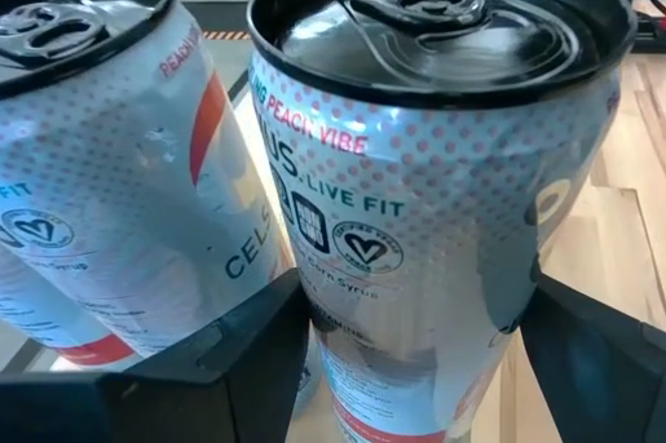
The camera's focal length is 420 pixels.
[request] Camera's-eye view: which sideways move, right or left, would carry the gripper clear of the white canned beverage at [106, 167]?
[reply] Right.
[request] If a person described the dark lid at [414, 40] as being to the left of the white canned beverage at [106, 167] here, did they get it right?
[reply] No.
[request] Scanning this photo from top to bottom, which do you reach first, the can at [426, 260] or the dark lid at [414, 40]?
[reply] The dark lid.
